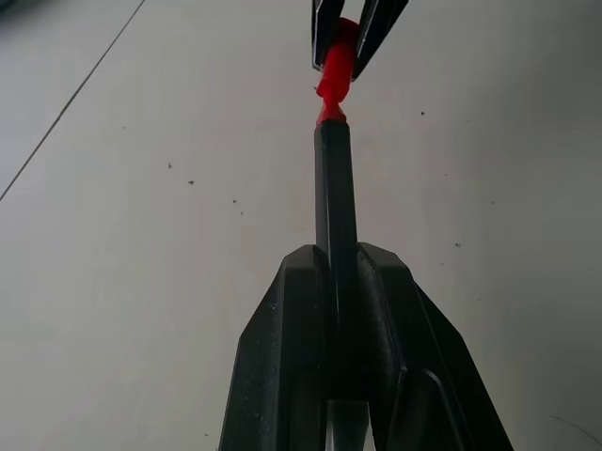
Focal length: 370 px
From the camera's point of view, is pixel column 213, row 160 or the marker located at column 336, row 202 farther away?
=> pixel column 213, row 160
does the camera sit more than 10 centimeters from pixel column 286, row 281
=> nope
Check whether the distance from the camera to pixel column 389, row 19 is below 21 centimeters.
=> yep
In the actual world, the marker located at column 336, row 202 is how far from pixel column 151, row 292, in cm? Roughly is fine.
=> 10 centimeters
